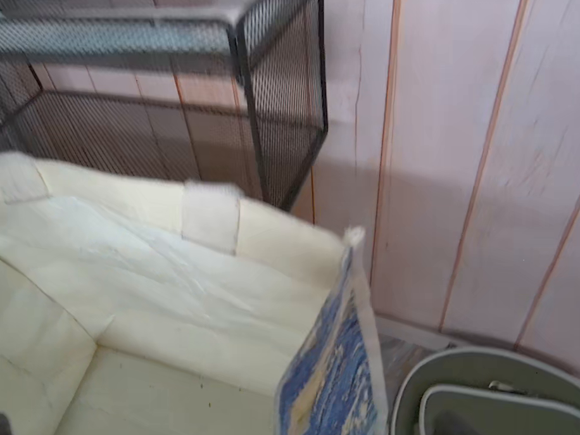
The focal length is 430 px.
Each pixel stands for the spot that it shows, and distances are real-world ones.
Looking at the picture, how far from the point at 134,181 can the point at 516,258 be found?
35.2 cm

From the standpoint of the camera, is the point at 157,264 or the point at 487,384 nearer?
the point at 157,264

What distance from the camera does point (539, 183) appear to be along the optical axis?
371 millimetres

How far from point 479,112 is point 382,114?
74 mm

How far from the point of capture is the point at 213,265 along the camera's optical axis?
0.272m

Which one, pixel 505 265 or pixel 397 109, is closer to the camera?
pixel 397 109

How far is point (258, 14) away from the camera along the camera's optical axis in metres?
0.210

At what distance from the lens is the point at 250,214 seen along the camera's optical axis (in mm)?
237

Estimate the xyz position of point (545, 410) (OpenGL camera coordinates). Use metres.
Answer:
(0.219, -0.157, -0.418)

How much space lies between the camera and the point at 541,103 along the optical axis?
0.329 meters

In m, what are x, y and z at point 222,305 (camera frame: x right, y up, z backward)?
(-0.054, -0.062, -0.324)

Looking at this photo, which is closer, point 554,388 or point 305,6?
point 305,6

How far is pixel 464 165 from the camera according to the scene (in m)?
0.386

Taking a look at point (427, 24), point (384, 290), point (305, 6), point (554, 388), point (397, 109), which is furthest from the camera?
point (384, 290)

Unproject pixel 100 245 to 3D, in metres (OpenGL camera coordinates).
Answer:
(-0.143, -0.019, -0.302)

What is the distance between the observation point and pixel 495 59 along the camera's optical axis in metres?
0.319

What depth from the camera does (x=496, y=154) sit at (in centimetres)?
36.9

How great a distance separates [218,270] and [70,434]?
1.032 ft

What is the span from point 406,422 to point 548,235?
0.200m

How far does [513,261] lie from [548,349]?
0.373 feet

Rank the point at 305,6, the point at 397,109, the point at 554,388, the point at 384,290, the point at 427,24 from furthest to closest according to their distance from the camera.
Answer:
the point at 384,290, the point at 554,388, the point at 397,109, the point at 427,24, the point at 305,6

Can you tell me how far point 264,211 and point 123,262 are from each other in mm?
140

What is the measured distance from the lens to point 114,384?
0.476 m
